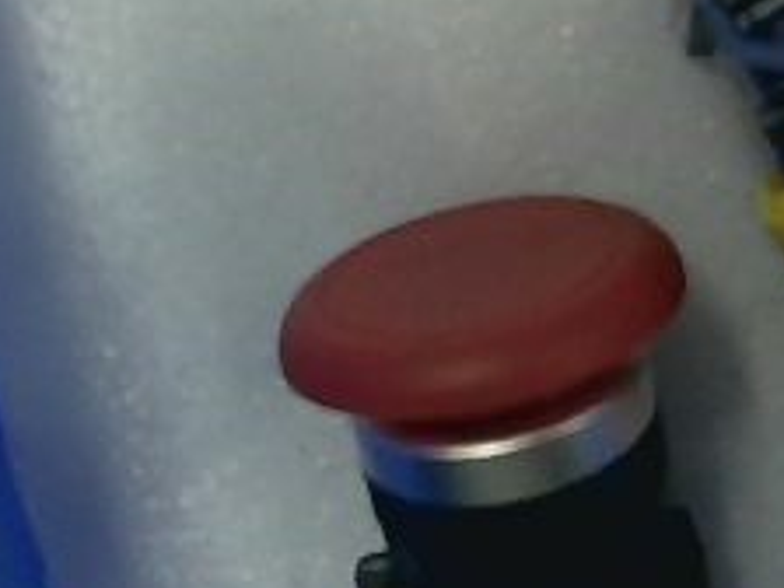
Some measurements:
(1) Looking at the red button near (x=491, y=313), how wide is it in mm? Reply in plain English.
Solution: I'd say 43 millimetres.
